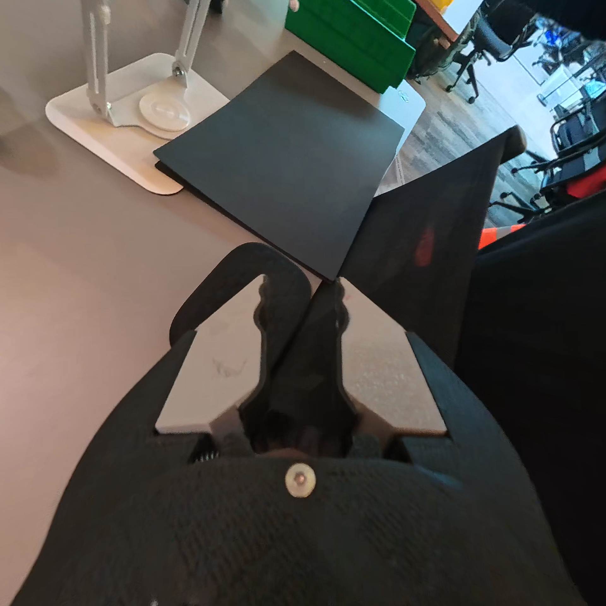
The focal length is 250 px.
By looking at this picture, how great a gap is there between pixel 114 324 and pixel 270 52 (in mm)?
586

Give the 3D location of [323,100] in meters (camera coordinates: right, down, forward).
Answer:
(0.040, -0.401, 0.503)

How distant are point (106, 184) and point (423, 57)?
312.3 cm

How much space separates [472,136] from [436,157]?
34.61 inches

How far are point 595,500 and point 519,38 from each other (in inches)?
155.57

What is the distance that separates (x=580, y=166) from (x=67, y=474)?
3035 millimetres

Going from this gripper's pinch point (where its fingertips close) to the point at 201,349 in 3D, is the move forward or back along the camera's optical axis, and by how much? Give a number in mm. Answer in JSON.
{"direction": "back", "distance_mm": 67}

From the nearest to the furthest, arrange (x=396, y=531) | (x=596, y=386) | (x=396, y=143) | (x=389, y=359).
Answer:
(x=396, y=531), (x=389, y=359), (x=596, y=386), (x=396, y=143)

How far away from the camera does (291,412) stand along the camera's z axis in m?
0.268

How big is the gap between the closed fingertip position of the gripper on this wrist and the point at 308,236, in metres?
0.249

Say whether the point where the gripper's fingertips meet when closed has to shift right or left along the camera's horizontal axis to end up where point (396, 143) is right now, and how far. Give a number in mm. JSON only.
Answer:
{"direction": "right", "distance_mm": 197}

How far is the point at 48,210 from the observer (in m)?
0.270

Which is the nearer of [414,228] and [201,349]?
[201,349]

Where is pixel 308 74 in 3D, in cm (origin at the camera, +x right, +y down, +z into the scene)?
(1.1, -46.6, 51.7)

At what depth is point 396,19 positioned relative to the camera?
0.639 metres

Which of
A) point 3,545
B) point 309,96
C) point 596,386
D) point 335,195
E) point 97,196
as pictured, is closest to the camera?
point 596,386

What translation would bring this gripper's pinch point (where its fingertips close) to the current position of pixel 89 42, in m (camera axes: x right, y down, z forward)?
(-0.199, -0.228, 0.085)

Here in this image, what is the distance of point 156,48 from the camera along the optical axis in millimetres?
392

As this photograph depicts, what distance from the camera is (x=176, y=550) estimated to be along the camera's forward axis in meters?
0.041

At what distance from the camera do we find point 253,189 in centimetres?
37.2

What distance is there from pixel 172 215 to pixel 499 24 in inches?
158.51

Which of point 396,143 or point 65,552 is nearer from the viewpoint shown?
point 65,552

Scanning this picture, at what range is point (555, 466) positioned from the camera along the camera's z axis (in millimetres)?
152

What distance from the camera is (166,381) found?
7.4 centimetres

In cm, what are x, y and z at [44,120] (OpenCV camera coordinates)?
(-30.0, -21.2, 29.5)

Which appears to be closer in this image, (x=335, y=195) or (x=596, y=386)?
(x=596, y=386)

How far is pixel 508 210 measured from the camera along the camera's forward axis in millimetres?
2471
